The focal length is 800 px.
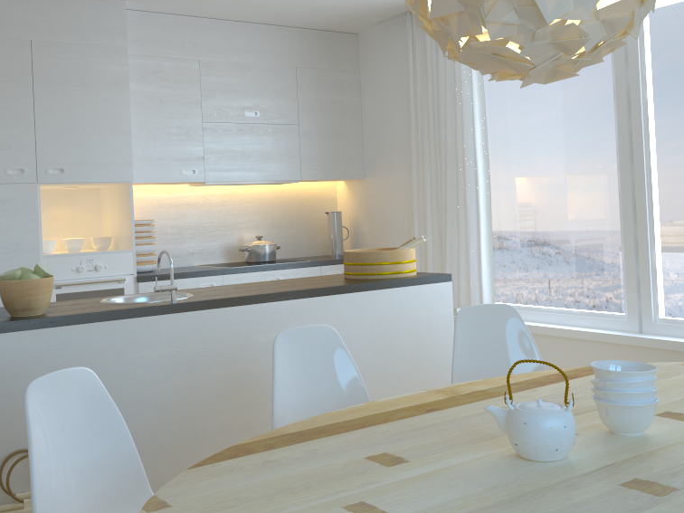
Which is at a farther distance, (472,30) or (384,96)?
(384,96)

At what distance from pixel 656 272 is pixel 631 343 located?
1.33 feet

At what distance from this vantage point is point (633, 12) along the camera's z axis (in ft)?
6.09

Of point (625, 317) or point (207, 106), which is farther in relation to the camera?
point (207, 106)

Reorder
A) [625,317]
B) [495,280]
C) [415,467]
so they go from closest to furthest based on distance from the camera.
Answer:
1. [415,467]
2. [625,317]
3. [495,280]

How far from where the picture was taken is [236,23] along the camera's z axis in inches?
221

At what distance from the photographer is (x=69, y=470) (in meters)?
2.08

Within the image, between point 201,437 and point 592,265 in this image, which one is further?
point 592,265

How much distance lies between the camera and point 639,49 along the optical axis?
173 inches

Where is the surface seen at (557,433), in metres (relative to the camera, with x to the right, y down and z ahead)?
(0.46, 0.37, 1.75)

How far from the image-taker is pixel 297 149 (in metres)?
5.95

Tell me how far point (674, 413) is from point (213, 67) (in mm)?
4192

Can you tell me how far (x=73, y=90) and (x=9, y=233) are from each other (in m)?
0.95

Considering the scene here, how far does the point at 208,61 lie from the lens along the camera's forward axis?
550cm

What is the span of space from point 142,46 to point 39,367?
292 centimetres

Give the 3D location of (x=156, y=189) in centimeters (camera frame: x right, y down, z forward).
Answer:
(-134, -48, 570)

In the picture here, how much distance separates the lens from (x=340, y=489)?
64.9 inches

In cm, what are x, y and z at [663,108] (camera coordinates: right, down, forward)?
(172, -80, 434)

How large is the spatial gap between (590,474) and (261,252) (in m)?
4.39

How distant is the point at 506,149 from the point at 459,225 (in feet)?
1.91

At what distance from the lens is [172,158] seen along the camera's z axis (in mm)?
5354

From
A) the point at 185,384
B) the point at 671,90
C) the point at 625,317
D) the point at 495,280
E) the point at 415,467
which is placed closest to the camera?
the point at 415,467

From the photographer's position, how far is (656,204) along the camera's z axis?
14.5 ft
